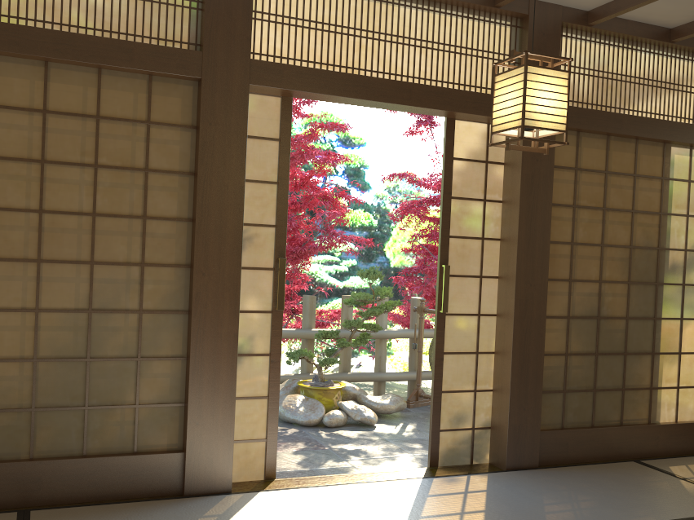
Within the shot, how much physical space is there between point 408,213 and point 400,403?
4.03 m

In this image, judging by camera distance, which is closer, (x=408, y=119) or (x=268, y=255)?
(x=268, y=255)

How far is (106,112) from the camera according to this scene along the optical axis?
371 centimetres

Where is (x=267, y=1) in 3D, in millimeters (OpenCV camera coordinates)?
(-445, -1441, 4032)

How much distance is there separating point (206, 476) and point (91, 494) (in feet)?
1.93

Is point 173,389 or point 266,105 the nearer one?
point 173,389

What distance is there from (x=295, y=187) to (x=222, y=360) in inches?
166

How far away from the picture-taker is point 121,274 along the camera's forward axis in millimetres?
3759

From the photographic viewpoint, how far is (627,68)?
5043 mm

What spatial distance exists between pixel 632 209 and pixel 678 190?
17.7 inches

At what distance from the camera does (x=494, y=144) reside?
3.03 meters

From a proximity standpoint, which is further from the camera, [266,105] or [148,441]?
[266,105]

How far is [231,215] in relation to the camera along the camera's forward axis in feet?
12.7

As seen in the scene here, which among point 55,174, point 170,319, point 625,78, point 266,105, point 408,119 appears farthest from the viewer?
point 408,119

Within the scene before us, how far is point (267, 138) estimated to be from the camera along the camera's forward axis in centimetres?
416

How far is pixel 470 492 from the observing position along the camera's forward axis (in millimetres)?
4126

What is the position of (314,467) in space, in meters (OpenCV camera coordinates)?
(-0.22, 1.39, 4.83)

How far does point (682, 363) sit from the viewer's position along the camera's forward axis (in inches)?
209

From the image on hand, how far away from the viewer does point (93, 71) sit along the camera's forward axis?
145 inches

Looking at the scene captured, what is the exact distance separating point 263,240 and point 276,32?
1.17 metres

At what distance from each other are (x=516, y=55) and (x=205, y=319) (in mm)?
2055

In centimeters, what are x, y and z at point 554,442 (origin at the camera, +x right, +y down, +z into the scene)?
(138, 121, 482)

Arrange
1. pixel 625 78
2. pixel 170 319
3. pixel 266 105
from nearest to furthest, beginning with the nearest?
pixel 170 319 < pixel 266 105 < pixel 625 78
